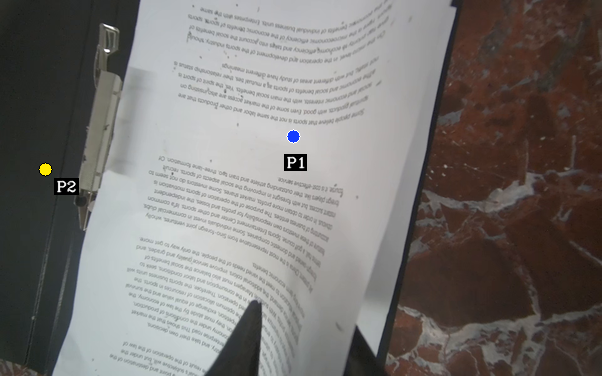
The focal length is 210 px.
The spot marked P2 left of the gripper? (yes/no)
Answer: yes
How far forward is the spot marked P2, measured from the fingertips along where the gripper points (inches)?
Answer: 3.4 inches
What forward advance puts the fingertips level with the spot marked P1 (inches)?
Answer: 3.2 inches
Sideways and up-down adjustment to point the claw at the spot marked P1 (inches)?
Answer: right: 0.1 inches, up: 2.1 inches
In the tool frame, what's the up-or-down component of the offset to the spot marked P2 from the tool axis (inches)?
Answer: up: 1.2 inches
